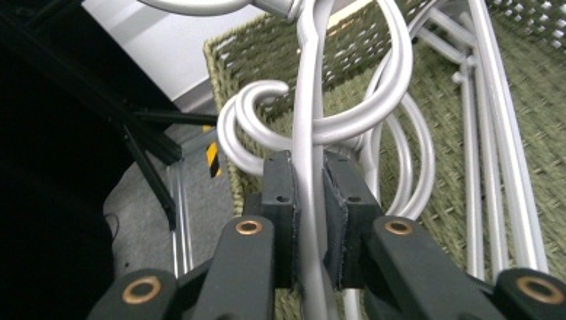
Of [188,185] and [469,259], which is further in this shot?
[188,185]

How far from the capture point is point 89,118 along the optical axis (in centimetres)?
107.8

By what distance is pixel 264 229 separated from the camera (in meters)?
0.073

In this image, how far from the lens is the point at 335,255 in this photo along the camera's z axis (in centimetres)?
8.4

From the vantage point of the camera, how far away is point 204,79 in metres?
1.435

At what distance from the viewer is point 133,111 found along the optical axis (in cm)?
113.2

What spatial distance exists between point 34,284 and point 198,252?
44.4cm

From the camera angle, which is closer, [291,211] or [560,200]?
[291,211]

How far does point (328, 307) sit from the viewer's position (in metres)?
0.085

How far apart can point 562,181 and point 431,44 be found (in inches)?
5.79

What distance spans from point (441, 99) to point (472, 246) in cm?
13.4

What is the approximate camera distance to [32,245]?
0.874 metres

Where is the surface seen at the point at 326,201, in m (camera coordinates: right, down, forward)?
(0.013, 0.012, 0.093)

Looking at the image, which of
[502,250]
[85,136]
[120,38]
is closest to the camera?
[502,250]

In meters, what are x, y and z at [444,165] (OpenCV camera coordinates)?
(0.129, 0.004, 0.255)

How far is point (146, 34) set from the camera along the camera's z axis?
1.221m

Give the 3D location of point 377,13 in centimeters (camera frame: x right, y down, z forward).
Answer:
(9.1, -14.1, 30.6)

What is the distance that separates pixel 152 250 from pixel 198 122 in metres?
0.503

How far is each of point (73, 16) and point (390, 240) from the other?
1.176m

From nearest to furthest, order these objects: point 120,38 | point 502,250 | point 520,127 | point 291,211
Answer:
1. point 291,211
2. point 502,250
3. point 520,127
4. point 120,38

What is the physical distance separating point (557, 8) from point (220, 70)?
0.263 meters

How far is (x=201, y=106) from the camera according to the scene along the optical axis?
1.449 metres

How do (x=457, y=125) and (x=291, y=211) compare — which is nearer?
(x=291, y=211)
